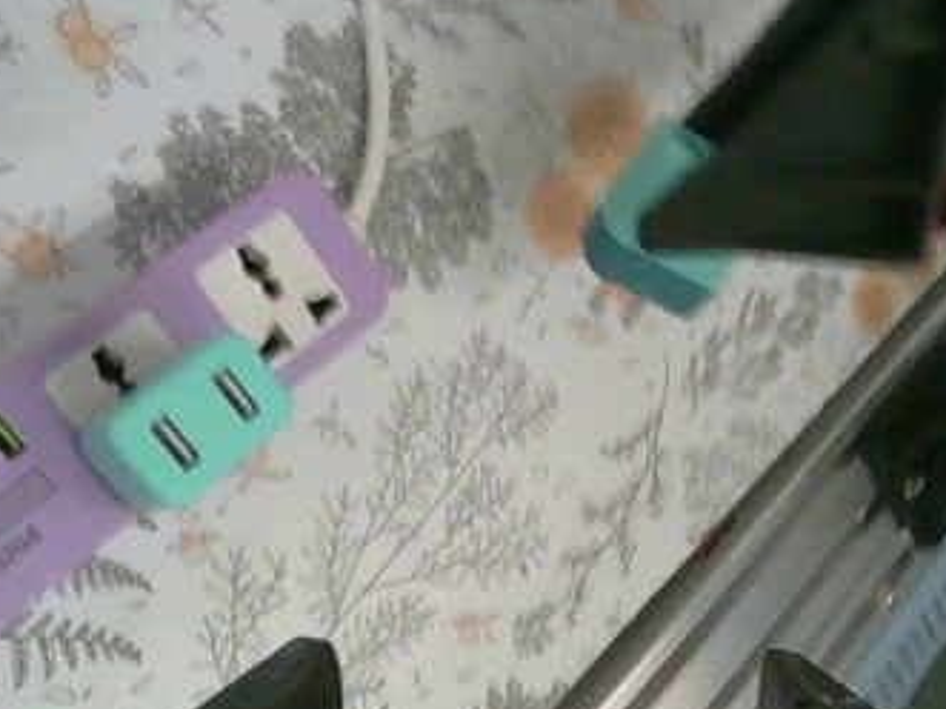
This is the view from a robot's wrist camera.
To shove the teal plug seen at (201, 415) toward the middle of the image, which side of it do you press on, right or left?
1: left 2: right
1
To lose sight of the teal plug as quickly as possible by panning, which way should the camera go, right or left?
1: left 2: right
2
